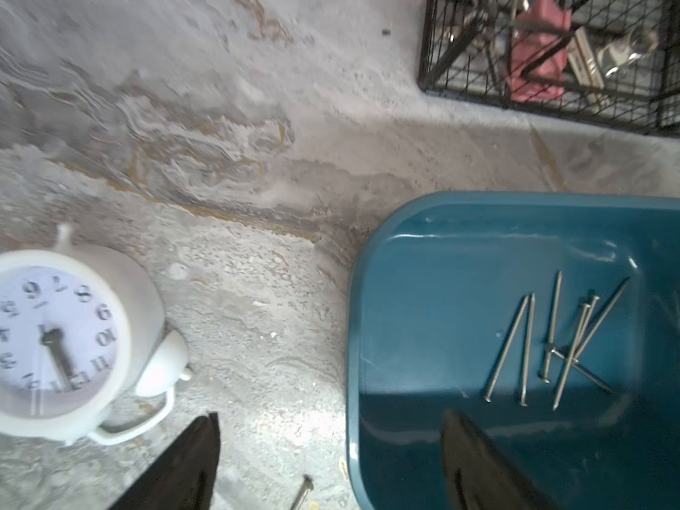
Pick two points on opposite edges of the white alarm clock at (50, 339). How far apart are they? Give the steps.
True span ≈ 11.5 cm
Endpoints: (8, 251), (100, 444)
Span in pixels = √((100 - 8)² + (444 - 251)²) = 214 px
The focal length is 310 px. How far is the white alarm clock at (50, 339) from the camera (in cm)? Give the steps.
Distance from the camera = focal length × true span / span in pixels = 310 × 11.5 / 214 = 16.7 cm
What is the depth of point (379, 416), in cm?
21.0
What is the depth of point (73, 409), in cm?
15.0
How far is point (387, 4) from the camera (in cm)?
20.0
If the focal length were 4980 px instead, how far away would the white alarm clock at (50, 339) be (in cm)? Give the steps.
Distance from the camera = focal length × true span / span in pixels = 4980 × 11.5 / 214 = 267.6 cm
